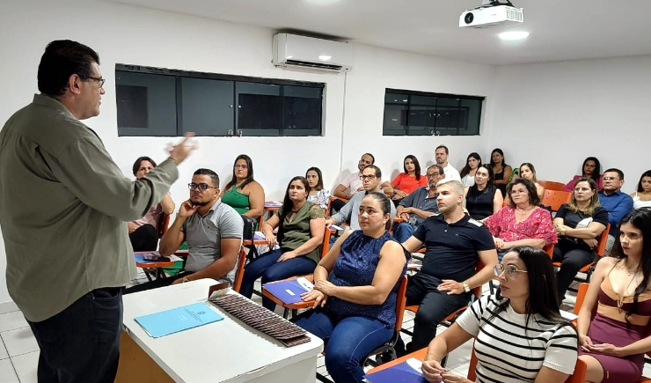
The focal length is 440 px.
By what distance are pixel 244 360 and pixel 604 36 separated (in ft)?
17.4

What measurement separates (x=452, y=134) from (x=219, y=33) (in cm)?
442

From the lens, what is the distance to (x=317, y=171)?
17.1 ft

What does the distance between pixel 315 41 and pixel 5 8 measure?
2.86m

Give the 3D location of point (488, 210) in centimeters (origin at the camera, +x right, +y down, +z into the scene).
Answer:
(177, 21, 481)

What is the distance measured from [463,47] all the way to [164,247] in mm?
4759

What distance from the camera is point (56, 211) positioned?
130 cm

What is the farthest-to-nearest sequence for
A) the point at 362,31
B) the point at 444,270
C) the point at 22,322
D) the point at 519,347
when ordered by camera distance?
1. the point at 362,31
2. the point at 22,322
3. the point at 444,270
4. the point at 519,347

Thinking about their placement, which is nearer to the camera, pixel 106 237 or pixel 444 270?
pixel 106 237

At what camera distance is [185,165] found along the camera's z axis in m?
4.44

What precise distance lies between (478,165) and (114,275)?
6.56 metres

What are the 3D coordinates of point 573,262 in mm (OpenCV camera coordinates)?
(2049, 589, 3676)

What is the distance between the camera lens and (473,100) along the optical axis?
7836 millimetres

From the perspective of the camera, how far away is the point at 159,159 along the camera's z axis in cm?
432

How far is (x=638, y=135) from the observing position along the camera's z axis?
629 centimetres

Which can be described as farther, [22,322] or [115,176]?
[22,322]

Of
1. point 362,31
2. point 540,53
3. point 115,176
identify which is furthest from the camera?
point 540,53

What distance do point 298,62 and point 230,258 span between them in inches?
120

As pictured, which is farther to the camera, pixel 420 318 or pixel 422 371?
pixel 420 318

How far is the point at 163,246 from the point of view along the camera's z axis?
9.43ft

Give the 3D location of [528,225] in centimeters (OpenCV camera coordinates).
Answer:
(164, 28, 360)

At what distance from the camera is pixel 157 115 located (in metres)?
4.31

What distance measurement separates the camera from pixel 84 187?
1.25m
